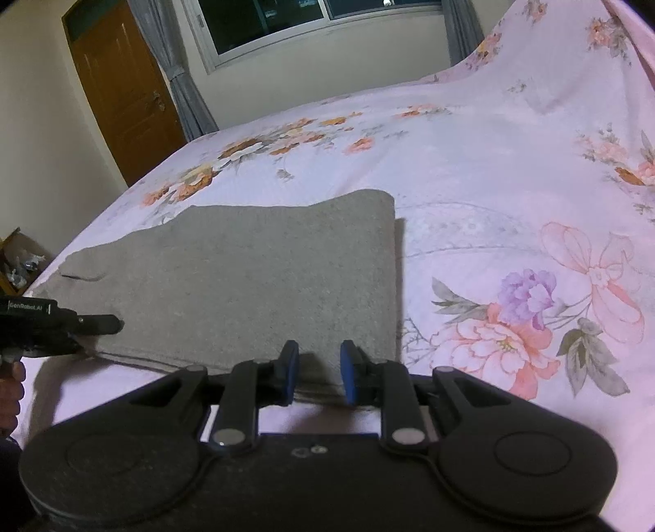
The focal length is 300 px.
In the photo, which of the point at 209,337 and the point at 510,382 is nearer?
the point at 510,382

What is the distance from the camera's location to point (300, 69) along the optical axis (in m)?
1.595

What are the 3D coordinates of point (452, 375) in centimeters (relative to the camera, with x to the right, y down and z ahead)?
(4.1, 3.0, 8.6)

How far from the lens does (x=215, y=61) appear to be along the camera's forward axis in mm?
1592

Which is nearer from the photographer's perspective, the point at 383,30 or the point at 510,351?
the point at 510,351

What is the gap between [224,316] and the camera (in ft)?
0.698

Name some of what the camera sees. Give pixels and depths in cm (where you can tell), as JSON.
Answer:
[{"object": "brown door", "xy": [122, 85], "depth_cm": 160.6}, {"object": "dark window", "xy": [310, 24]}, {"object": "pants", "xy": [254, 278], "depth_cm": 24.1}, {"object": "pink flowered bed sheet", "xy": [511, 172], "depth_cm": 27.7}]

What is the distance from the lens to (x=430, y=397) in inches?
3.27

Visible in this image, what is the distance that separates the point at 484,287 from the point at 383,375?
5.22 inches

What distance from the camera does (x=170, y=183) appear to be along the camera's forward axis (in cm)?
70.3

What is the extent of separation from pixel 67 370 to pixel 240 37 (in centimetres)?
213.3

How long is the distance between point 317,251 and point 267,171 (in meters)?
0.310

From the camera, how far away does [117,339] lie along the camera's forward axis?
236mm

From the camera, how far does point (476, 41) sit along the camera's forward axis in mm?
1209

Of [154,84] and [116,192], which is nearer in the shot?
[154,84]

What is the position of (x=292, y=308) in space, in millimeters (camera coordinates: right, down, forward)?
(-19, 20, 201)

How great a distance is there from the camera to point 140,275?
0.320 metres

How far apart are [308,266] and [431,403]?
0.165 metres
